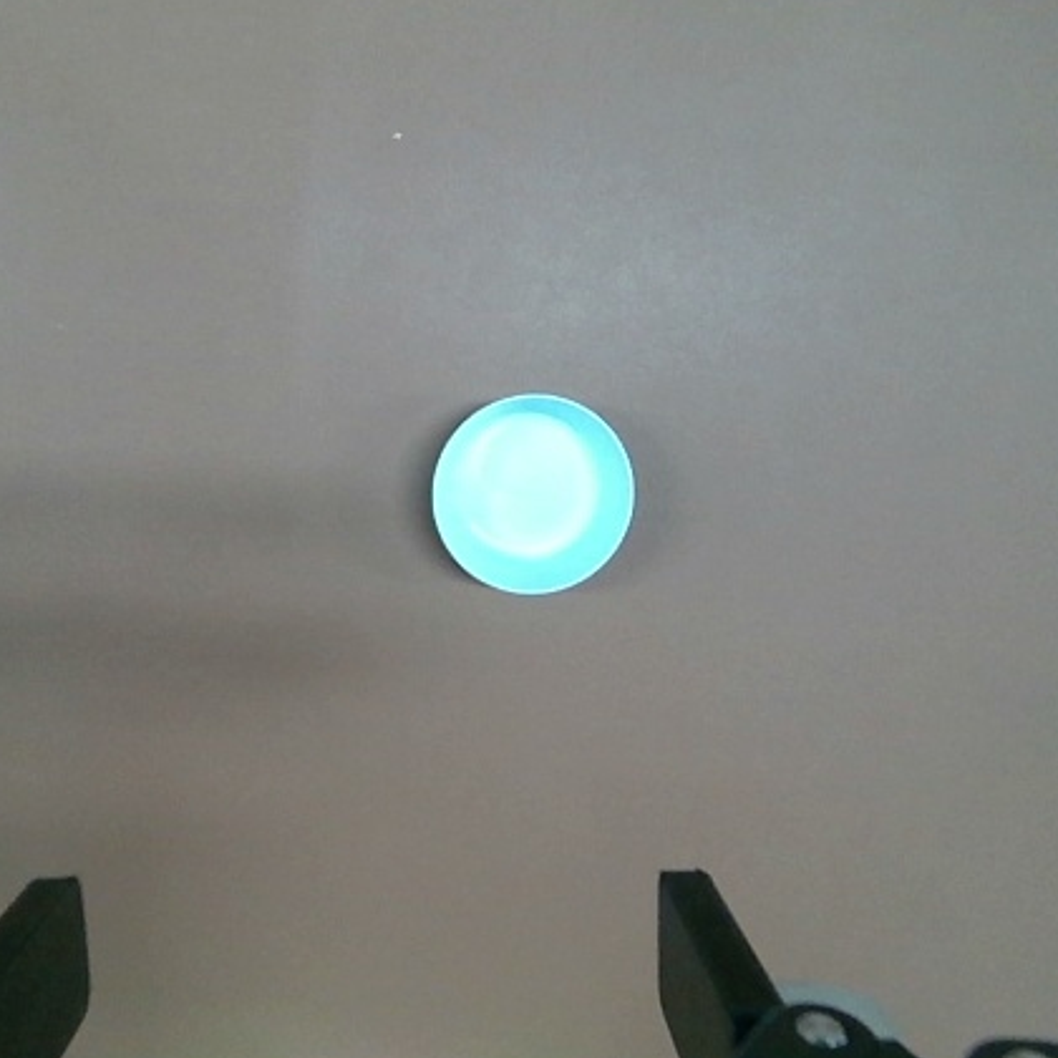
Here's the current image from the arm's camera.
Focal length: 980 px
The blue bowl located at 535,469 has a width of 4.7 inches.
